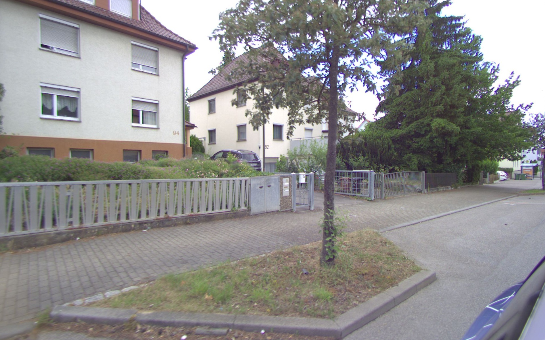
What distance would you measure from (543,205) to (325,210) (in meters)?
10.2

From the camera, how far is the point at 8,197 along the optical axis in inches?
197

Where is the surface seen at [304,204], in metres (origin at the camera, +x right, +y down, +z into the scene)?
(1.19, 1.22, 9.44)

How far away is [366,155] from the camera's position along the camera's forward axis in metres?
19.4

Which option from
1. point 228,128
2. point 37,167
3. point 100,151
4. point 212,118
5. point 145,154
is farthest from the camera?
point 212,118

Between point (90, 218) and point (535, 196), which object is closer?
point (90, 218)

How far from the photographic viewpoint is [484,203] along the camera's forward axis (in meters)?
12.9

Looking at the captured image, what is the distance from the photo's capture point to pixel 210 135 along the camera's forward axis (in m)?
26.6

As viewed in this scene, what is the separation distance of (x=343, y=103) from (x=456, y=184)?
18.9 m

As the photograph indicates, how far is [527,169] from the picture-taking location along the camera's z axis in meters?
47.3

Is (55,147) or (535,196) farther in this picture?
(535,196)

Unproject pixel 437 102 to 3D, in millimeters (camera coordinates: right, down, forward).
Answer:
(11822, -4299, 19713)

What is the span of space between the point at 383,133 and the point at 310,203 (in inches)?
537

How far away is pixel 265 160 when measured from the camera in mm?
22051

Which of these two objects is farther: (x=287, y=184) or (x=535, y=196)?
(x=535, y=196)

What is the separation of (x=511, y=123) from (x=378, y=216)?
20.1 metres

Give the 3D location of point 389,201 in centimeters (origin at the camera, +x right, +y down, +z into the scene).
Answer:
(502, 141, 1172)

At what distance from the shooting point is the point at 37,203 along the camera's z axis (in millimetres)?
5426

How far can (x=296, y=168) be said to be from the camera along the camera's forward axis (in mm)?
15790

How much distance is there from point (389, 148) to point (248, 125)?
34.9ft

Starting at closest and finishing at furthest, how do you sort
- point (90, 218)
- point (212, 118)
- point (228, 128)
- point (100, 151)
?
point (90, 218)
point (100, 151)
point (228, 128)
point (212, 118)

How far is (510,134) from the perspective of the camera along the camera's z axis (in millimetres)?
20066

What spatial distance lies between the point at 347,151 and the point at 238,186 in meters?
15.4
